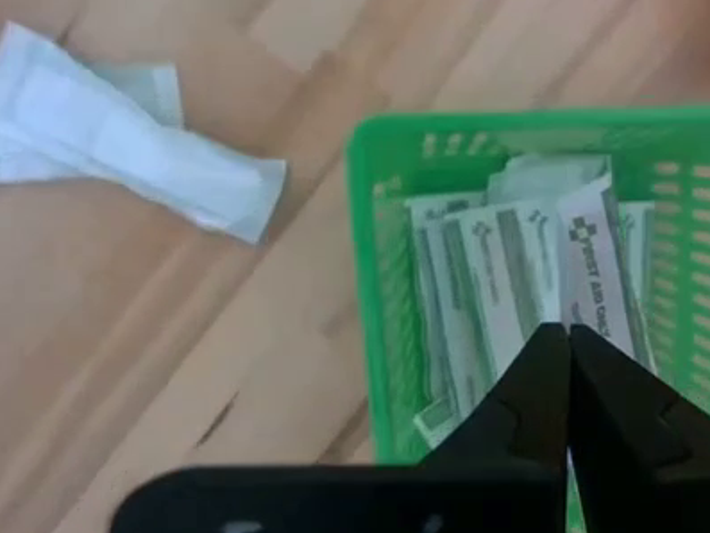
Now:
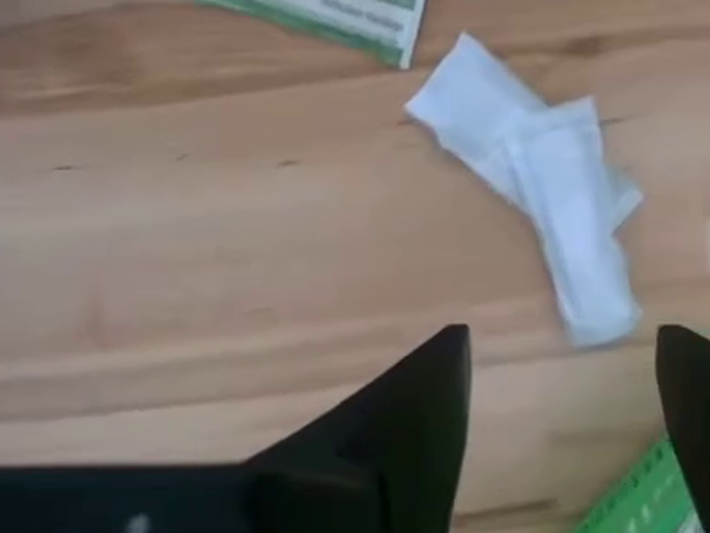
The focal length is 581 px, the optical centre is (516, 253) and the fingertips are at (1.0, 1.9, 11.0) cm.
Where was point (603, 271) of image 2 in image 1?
[204, 162]
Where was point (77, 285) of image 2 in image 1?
out of view
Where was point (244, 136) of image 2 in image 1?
out of view
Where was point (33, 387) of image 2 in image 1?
out of view
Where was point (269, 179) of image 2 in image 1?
out of view
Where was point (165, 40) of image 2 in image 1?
out of view
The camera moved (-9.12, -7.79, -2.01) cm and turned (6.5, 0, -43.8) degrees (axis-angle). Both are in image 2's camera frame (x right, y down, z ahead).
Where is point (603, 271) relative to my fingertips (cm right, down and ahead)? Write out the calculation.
Same point in image 1: (204, 162)
Lens distortion: small
Corrected for the turn = (204, 162) rotated by (-6.5, 0, 43.8) degrees = (335, 39)
Shift in x = 335 − 603 = -268 px
Pixels from centre = 335 − 516 = -181 px
Depth = (focal length × move right − pixels from centre × move ahead) / shift = (581 × (-9.12) − (-181) × (-2.01)) / (-268) = (-5298.72 − 363.81) / (-268) = -5662.53 / (-268) = 21.1 cm
Right of the camera = (x − centre x) × depth / focal length = (603 − 516) × 21.1 / 581 = 3.2 cm
Down from the camera = (y − centre y) × depth / focal length = (271 − 253) × 21.1 / 581 = 0.7 cm
From the fingertips = (right, down, depth) − fingertips = (3.2, 0.7, 21.1) − (1.0, 1.9, 11.0) = (2.2, -1.2, 10.1) cm
Would the fingertips close on that exact spot? no
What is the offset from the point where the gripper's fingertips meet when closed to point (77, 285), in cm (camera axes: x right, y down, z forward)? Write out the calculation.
Same point in image 1: out of view, so can't triangulate
Depth ≈ 20.6 cm
Right of the camera ≈ -15.8 cm
Down from the camera ≈ 1.1 cm
From the fingertips = (right, down, depth) − fingertips = (-15.8, 1.1, 20.6) − (1.0, 1.9, 11.0) = (-16.8, -0.8, 9.6) cm
Would the fingertips close on that exact spot? no
